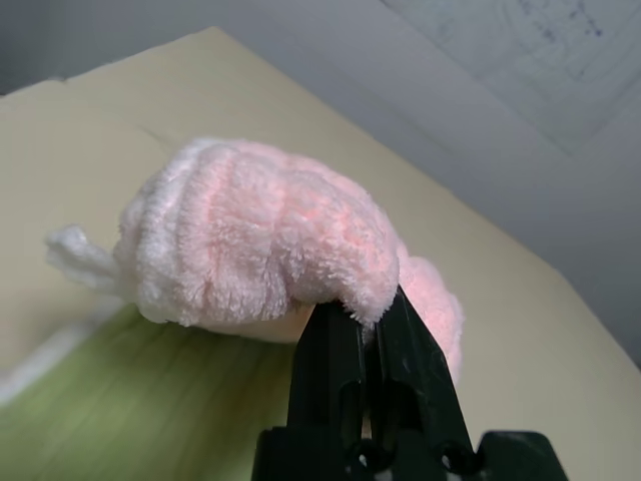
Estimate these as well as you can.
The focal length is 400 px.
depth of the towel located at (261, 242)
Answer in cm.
Estimated at 9.6 cm.
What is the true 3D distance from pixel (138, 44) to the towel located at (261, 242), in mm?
Roughly 1358 mm.
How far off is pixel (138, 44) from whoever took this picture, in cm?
Maybe 118.0 cm.
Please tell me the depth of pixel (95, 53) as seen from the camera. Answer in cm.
Its depth is about 120.3 cm.
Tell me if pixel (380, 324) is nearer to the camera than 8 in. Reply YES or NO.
YES
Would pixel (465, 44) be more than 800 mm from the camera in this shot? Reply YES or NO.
YES
